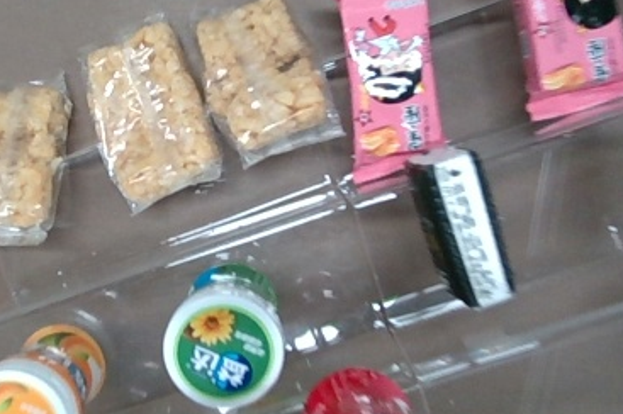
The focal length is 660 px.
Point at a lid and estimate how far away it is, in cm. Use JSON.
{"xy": [223, 350], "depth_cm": 29.3}
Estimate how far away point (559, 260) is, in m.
0.440
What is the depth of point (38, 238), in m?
0.415
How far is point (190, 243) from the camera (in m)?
0.456
